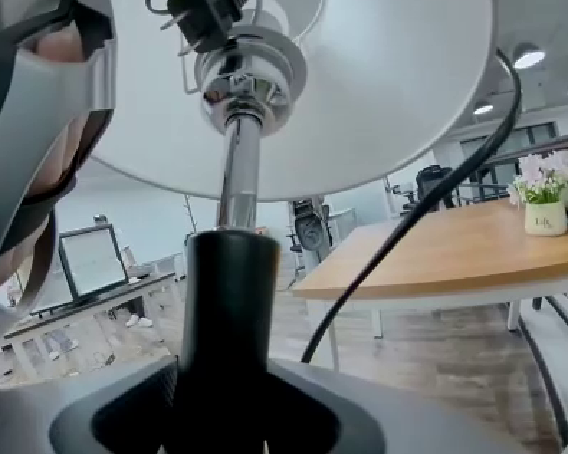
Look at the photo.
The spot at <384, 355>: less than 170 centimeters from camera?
Yes.
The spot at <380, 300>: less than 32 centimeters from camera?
No.
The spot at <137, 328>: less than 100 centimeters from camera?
No.
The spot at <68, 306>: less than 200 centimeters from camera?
Yes.
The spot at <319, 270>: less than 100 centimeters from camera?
Yes.
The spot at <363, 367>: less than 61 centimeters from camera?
No.
